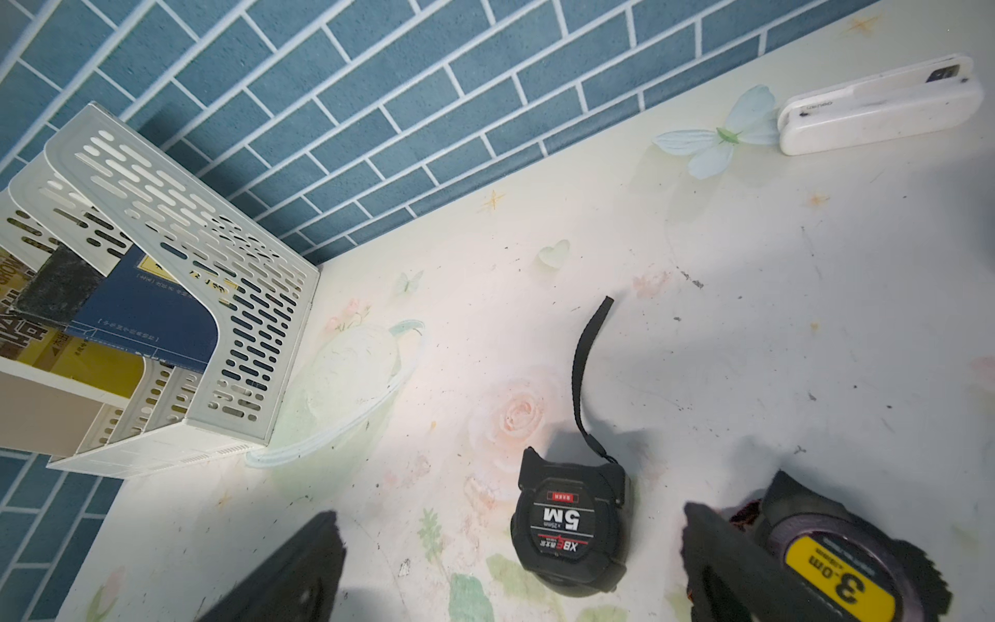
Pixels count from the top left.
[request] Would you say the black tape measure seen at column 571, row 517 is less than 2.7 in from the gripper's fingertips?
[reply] nope
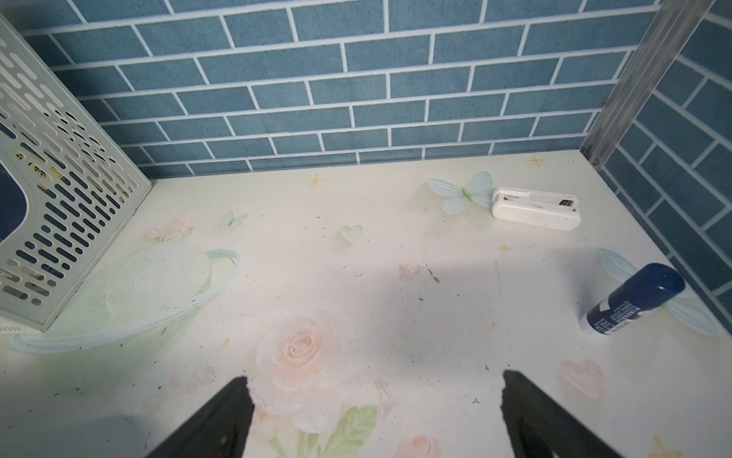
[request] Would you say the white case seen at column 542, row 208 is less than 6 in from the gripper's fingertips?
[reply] nope
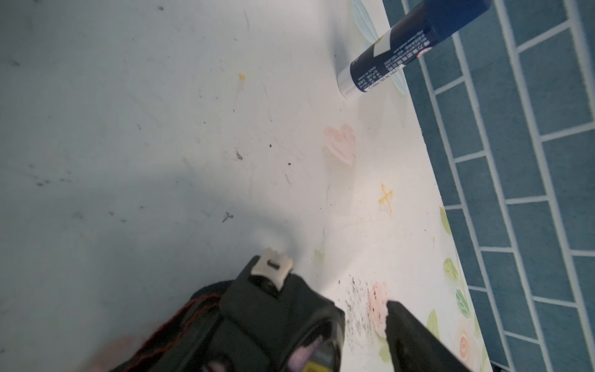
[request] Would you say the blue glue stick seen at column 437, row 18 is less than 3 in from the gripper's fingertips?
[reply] nope
